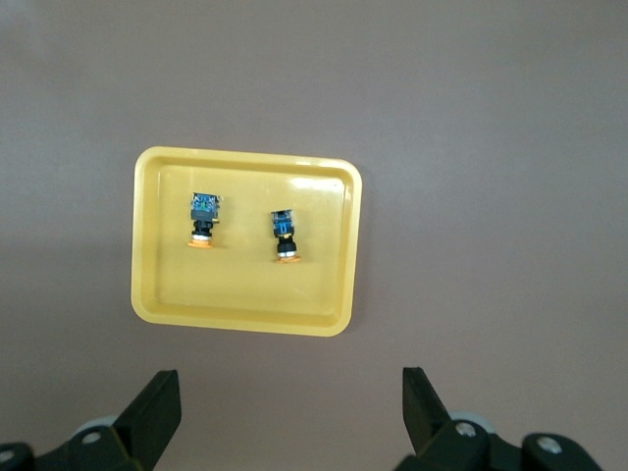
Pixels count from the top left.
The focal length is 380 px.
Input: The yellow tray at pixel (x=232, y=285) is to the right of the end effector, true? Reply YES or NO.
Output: NO
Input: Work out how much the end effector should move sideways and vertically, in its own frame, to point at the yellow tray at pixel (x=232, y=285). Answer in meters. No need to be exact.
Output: 0.12 meters to the left; 0.06 meters down
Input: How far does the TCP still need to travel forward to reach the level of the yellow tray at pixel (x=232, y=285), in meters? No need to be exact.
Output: Around 0.43 meters
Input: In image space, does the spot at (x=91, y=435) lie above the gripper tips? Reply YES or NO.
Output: NO
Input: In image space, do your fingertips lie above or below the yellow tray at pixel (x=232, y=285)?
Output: Below
